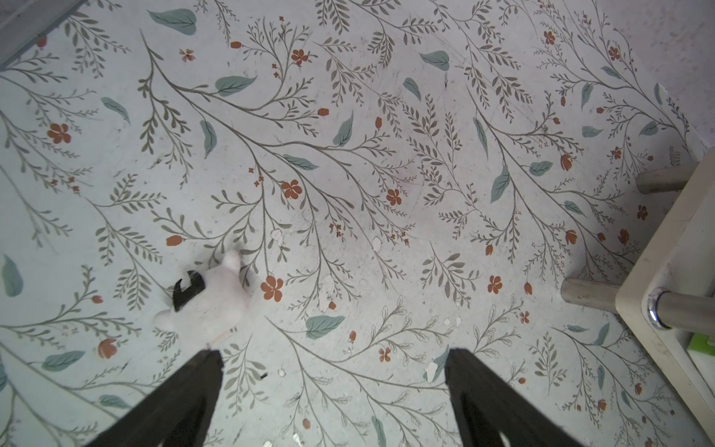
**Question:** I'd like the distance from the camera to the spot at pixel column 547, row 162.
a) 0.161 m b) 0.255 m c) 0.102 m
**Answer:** b) 0.255 m

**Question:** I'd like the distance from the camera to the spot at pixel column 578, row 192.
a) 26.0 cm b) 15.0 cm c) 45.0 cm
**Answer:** a) 26.0 cm

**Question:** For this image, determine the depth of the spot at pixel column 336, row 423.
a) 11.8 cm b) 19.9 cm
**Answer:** b) 19.9 cm

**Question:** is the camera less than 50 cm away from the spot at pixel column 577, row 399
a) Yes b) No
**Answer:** a) Yes

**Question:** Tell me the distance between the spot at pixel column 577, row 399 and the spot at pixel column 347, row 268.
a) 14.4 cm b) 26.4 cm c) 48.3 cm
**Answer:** b) 26.4 cm

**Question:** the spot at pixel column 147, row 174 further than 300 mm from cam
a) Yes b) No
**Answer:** b) No

